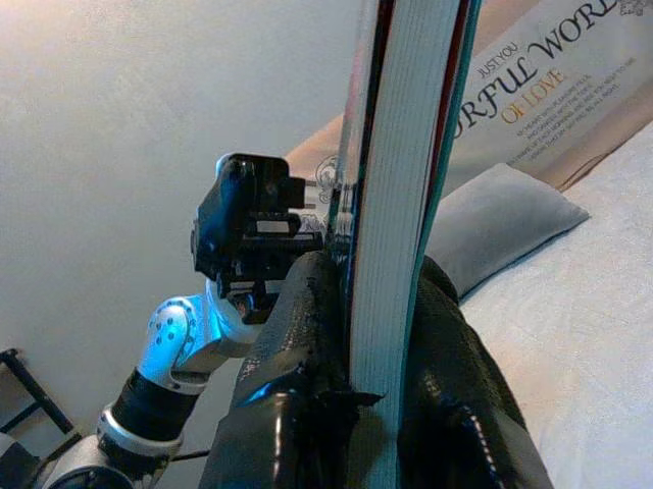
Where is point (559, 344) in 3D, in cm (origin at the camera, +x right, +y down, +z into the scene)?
(29.0, 12.6, 51.4)

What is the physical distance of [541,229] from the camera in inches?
29.78

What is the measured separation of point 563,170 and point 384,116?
1022 mm

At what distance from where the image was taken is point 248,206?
22.3cm

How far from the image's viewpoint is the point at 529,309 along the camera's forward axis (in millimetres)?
636

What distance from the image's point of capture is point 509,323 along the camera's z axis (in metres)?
0.64

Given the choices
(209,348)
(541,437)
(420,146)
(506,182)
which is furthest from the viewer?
(506,182)

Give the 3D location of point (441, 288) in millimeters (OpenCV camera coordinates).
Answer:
(23, 9, 81)

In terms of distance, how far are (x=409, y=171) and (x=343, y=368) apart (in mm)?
31

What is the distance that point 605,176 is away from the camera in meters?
0.85

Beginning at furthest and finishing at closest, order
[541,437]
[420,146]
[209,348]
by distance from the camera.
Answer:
[541,437], [209,348], [420,146]

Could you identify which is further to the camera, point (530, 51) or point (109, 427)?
point (530, 51)

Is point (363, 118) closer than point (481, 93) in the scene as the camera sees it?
Yes

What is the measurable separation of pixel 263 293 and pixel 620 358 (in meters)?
0.40

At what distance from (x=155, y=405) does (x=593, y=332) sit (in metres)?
0.48

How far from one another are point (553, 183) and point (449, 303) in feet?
3.27

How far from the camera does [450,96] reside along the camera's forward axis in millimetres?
61

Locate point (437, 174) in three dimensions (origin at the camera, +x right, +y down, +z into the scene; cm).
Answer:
(1.6, -1.0, 6.1)

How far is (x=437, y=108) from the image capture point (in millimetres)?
60

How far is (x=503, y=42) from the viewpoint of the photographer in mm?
970

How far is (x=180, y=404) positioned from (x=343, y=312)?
0.973 feet

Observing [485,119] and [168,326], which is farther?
[485,119]

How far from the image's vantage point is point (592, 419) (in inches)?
15.45
